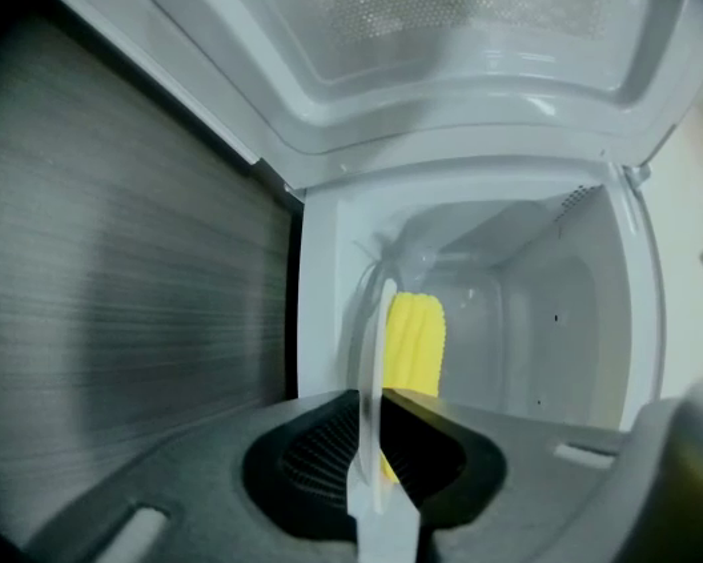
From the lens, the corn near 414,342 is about 127 millimetres away.
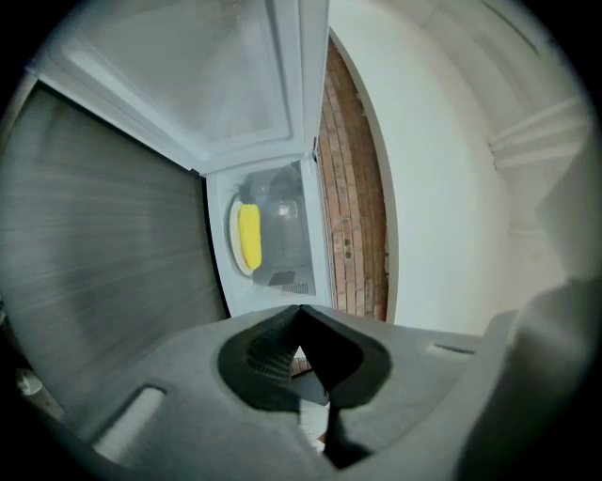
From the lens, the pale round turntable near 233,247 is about 288 millimetres away.
